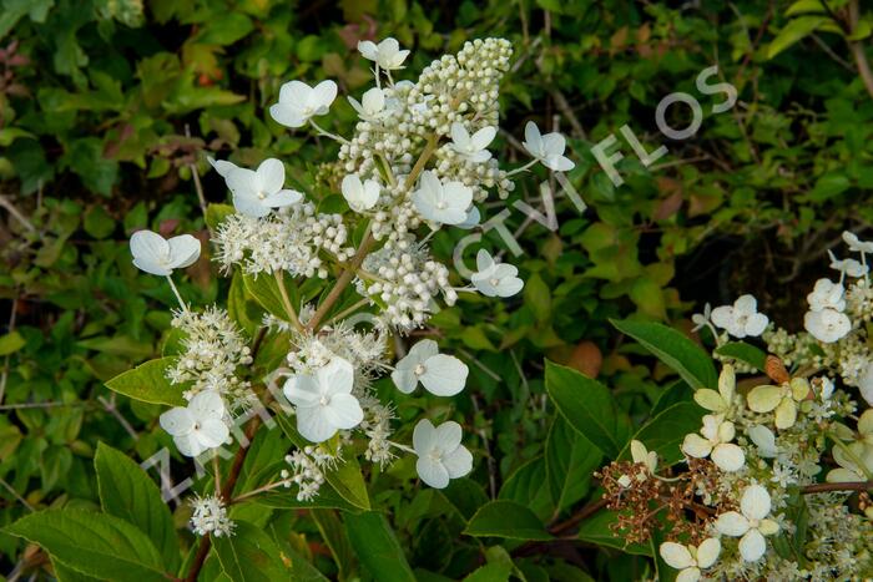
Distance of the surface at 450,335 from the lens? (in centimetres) Approximately 74.0 centimetres
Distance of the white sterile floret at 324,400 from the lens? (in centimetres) Approximately 46.1 centimetres
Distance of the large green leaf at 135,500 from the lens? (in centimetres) Approximately 58.5 centimetres
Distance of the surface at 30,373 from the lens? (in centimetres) Approximately 76.3 centimetres
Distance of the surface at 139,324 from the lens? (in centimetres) Approximately 74.9 centimetres
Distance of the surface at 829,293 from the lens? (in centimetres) Approximately 54.0 centimetres
